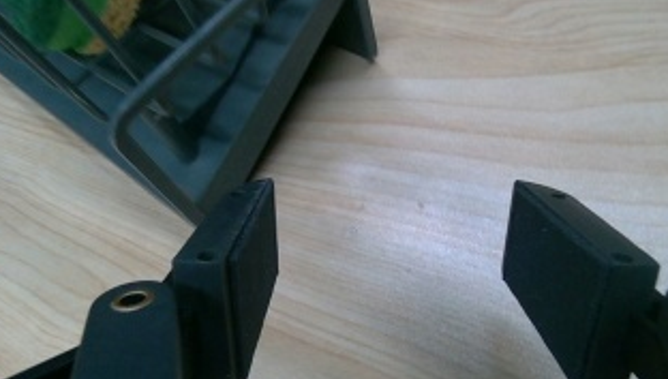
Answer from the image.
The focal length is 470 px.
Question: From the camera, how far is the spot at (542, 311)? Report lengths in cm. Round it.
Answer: About 8 centimetres.

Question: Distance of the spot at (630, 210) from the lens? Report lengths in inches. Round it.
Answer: About 5 inches.

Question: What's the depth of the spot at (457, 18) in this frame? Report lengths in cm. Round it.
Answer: About 18 centimetres.

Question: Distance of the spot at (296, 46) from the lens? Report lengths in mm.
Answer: About 149 millimetres.

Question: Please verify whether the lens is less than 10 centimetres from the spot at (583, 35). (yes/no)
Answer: No.

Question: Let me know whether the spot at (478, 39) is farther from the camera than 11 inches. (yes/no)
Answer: No.

